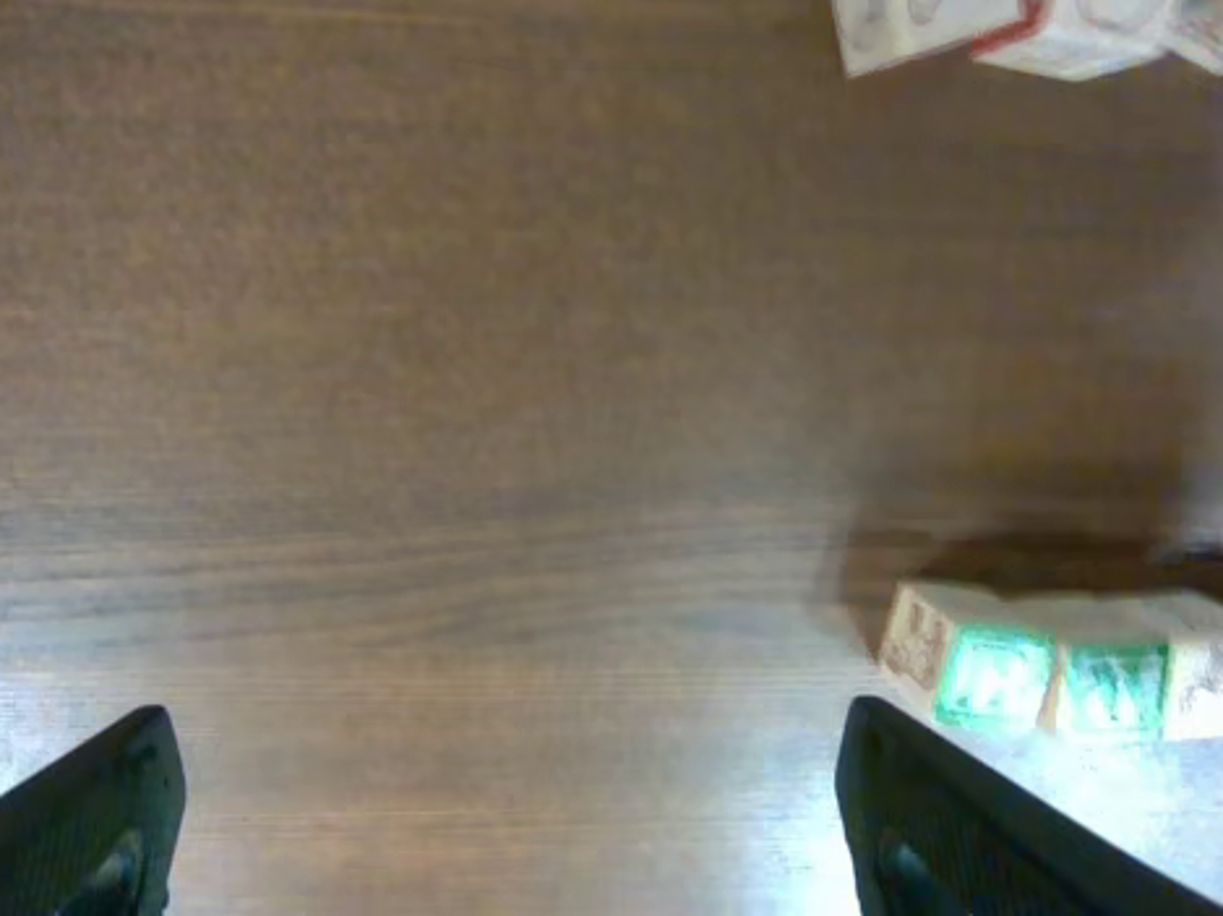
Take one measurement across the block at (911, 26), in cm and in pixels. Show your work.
Actual size ≈ 3.8 cm
Edges: (838, 26), (1007, 26)
Size in pixels = 1007 - 838 = 169 px
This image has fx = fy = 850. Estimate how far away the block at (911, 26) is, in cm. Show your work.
Depth = focal length × actual size / size in pixels = 850 × 3.8 / 169 = 19.1 cm
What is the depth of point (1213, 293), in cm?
24.1
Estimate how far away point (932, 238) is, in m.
0.233
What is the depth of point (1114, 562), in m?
0.257
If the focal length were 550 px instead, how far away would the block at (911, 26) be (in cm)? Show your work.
Depth = focal length × actual size / size in pixels = 550 × 3.8 / 169 = 12.4 cm
